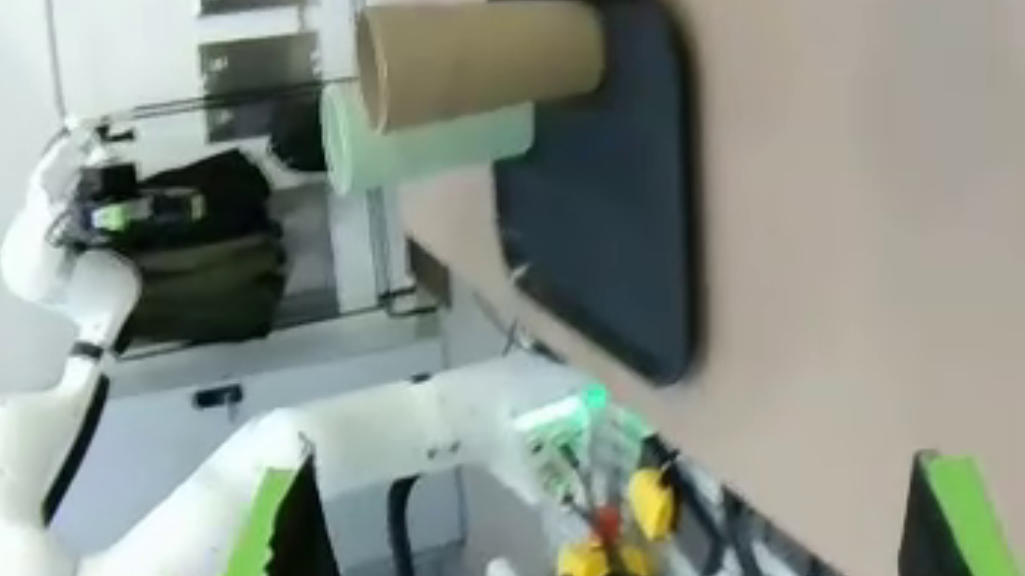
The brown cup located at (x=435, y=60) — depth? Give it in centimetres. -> 65.9 cm
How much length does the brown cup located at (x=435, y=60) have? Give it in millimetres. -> 167 mm
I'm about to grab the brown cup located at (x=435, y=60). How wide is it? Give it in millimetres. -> 71 mm
